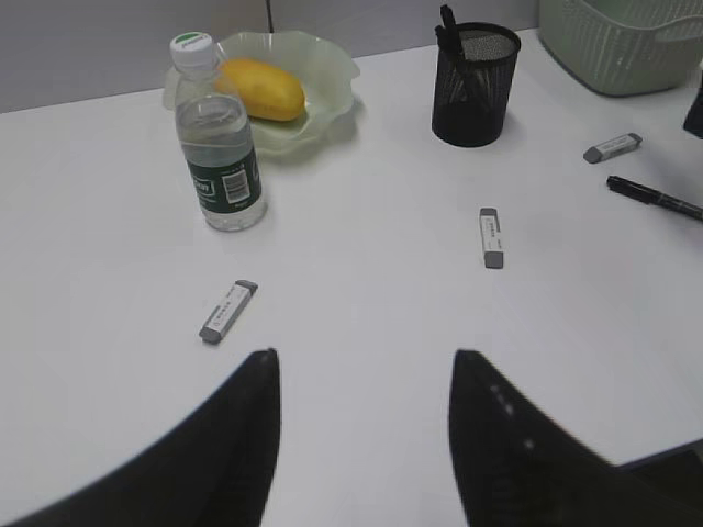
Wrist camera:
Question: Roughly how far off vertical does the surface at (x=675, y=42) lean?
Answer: 6°

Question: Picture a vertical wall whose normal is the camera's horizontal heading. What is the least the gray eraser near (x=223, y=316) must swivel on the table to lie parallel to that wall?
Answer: 68°

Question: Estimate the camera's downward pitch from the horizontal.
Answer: 49°

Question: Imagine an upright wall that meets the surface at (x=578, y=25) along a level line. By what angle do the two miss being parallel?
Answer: 6°

